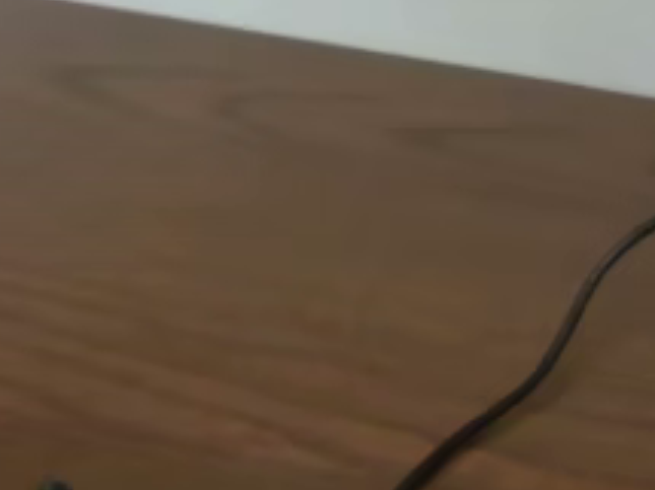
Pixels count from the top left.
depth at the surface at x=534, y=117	55.9 cm
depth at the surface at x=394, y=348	38.7 cm
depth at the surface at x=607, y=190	48.6 cm
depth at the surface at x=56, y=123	55.7 cm
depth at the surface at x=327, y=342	39.1 cm
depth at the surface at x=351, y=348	38.9 cm
